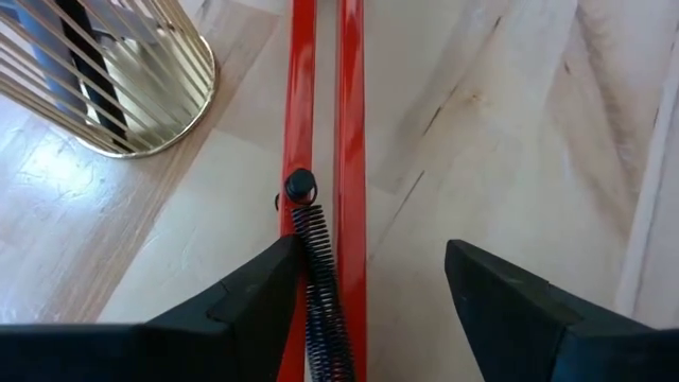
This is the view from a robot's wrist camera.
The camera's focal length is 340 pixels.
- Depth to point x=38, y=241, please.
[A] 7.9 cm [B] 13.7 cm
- [B]
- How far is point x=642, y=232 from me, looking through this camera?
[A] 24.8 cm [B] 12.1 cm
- [B]
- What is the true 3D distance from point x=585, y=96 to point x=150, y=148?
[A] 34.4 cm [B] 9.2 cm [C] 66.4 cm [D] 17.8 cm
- [D]
